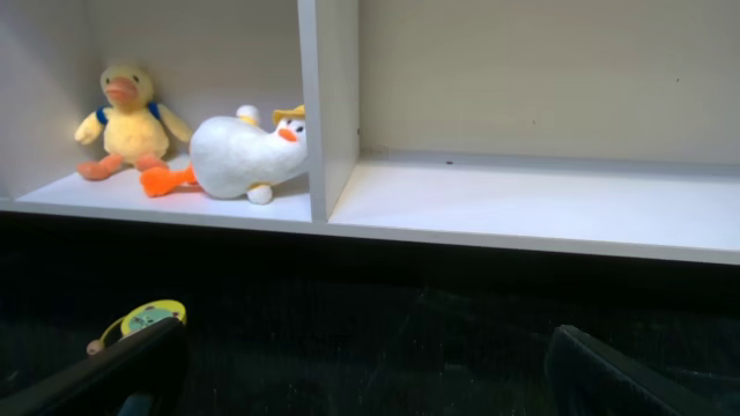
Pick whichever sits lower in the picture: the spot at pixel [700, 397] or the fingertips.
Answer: In the picture, the spot at pixel [700, 397] appears lower than the fingertips.
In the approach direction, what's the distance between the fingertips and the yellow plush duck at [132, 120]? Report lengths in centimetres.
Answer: 33.7 centimetres more.
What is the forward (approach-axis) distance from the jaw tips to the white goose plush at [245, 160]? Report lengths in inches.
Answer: The white goose plush at [245, 160]: 9.5 inches.
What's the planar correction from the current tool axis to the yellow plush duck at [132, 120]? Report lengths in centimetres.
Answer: Move the gripper 26.8 centimetres to the left and 3.5 centimetres down.
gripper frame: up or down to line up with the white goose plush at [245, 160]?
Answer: For pointing at the white goose plush at [245, 160], the required vertical shift in the gripper frame is down.
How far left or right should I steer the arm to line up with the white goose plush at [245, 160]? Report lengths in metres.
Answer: Approximately 0.113 metres to the left.
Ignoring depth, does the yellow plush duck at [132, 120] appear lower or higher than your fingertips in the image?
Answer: The yellow plush duck at [132, 120] is higher in the image.
